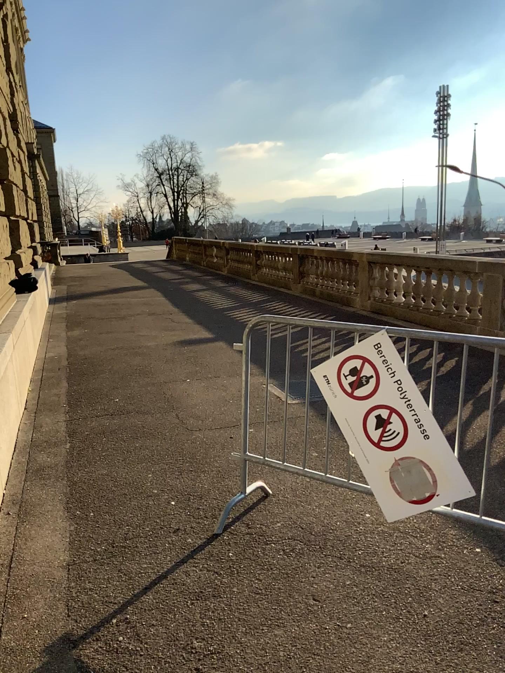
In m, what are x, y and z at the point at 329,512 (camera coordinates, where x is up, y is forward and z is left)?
(-1.03, 3.11, -0.44)

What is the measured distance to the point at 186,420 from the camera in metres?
4.54

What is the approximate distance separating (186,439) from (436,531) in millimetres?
1957

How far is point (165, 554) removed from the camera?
8.87 ft

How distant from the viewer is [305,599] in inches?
94.0

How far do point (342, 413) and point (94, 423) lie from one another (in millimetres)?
2518

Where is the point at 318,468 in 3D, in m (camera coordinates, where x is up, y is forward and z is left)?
(-0.93, 3.69, -0.45)

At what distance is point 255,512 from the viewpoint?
122 inches

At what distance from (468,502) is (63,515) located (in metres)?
2.13

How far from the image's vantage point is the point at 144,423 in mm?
4484

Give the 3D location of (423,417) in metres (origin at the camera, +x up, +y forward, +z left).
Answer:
(-0.40, 2.47, -0.77)

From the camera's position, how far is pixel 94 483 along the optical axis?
11.3 ft

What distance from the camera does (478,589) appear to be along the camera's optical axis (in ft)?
8.03

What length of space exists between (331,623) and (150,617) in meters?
0.74

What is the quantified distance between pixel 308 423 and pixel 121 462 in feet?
4.81

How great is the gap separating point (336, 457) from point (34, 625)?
7.24 ft

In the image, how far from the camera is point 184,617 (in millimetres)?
2270

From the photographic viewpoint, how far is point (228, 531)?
9.53ft
